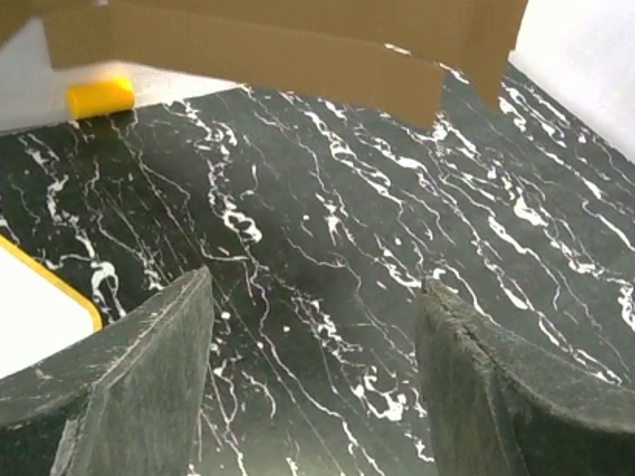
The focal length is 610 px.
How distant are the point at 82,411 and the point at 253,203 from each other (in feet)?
1.631

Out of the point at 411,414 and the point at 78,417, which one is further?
the point at 411,414

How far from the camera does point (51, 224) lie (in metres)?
0.492

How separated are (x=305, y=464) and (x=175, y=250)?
0.201 meters

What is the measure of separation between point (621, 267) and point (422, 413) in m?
0.317

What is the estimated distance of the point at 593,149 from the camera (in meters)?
0.783

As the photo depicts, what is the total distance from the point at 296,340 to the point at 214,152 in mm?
218

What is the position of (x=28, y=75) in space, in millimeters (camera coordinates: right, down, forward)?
(-263, -148, 544)

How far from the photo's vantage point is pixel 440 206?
0.630 metres

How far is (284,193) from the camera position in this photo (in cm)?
58.4

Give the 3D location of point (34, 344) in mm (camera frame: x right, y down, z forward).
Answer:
(-175, 66, 376)

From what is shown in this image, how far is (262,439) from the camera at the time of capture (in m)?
0.421

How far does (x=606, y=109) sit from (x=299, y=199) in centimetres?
51.2

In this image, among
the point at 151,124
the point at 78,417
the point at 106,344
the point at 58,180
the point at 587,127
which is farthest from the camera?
the point at 587,127

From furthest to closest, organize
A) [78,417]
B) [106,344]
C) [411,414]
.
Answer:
[411,414], [106,344], [78,417]

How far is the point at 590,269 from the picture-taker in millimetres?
626

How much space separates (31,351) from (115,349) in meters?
0.318

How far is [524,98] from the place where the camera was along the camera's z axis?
82.5 cm

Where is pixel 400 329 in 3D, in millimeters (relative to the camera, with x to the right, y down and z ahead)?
(69, 76, 512)

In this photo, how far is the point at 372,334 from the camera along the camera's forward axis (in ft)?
1.649

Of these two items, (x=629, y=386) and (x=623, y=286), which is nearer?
(x=629, y=386)

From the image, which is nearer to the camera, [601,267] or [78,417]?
[78,417]

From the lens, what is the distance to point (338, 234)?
1.858ft
